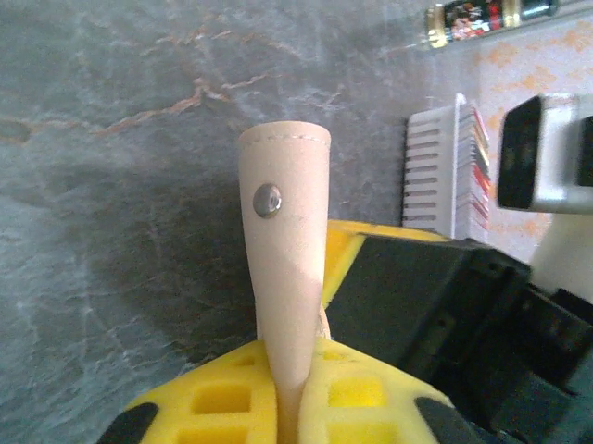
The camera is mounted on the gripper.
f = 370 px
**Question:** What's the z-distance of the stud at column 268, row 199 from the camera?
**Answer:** about 7.0 cm

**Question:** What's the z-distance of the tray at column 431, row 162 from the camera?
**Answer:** about 27.8 cm

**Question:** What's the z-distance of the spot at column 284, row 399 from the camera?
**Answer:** about 6.9 cm

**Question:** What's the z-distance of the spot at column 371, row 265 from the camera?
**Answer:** about 12.4 cm

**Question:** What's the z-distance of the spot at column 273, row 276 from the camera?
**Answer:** about 6.9 cm

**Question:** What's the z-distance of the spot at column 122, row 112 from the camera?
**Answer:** about 9.7 cm

